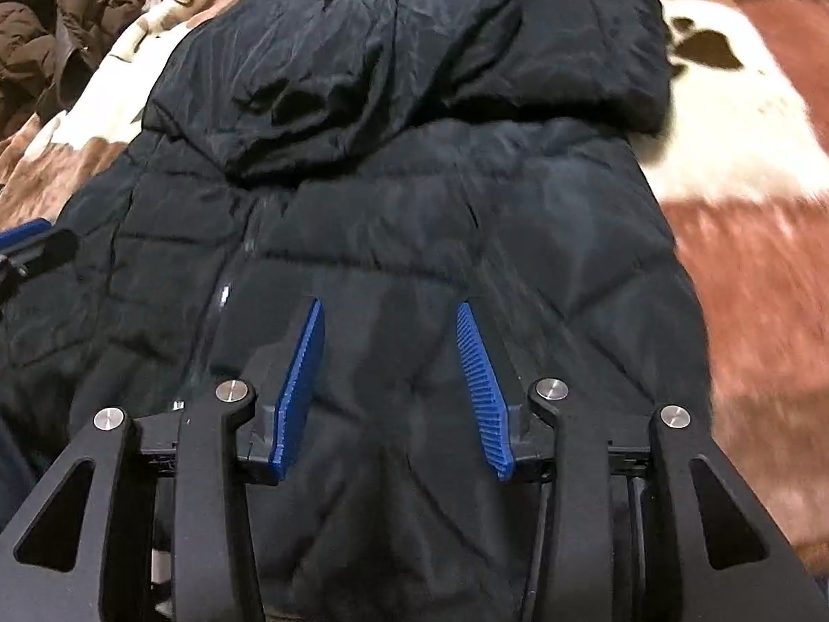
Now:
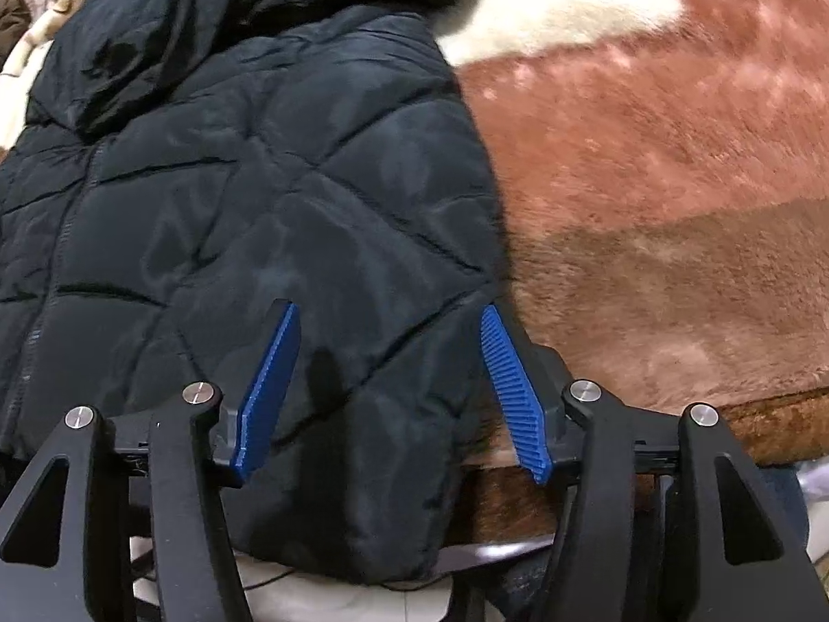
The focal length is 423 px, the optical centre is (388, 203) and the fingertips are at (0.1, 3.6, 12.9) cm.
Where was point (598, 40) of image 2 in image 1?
[768, 200]
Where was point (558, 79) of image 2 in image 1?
[738, 241]
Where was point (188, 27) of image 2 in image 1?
[386, 94]
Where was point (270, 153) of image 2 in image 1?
[505, 287]
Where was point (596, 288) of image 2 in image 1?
[745, 445]
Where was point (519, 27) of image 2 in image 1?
[707, 173]
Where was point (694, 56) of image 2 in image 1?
out of view
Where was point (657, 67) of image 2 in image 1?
[811, 241]
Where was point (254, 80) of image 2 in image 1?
[468, 185]
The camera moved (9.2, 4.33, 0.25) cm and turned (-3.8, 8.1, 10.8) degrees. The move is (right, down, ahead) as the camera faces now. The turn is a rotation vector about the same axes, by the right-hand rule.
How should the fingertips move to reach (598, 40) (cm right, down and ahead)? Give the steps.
Same point in image 1: (768, 200)
Lens distortion: significant, but it mostly cancels in the depth
Corrected for the turn = (768, 200) rotated by (3.8, -8.1, -10.8) degrees = (665, 115)
Parallax in y = 115 − 40 = 75 px
Pixels from centre = 115 − 203 = -88 px
Depth = (focal length × move down − pixels from centre × move ahead) ÷ parallax = (423 × 4.33 − (-88) × 0.25) ÷ 75 = (1831.59 − (-22)) ÷ 75 = 1853.59 ÷ 75 = 24.7 cm
Right of the camera ≈ 14.3 cm
Down from the camera ≈ -11.1 cm
From the fingertips = (right, down, depth) − fingertips = (14.3, -11.1, 24.7) − (0.1, 3.6, 12.9) = (14.2, -14.7, 11.8) cm
Between the fingers? no
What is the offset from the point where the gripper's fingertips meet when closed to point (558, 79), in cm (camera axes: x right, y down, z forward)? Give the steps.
Same point in image 1: (738, 241)
Lens distortion: too large to triangulate
Depth by eye ≈ 22.8 cm
Right of the camera ≈ 10.0 cm
Down from the camera ≈ -7.3 cm
From the fingertips = (right, down, depth) − fingertips = (10.0, -7.3, 22.8) − (0.1, 3.6, 12.9) = (9.9, -10.9, 9.9) cm
Between the fingers? no
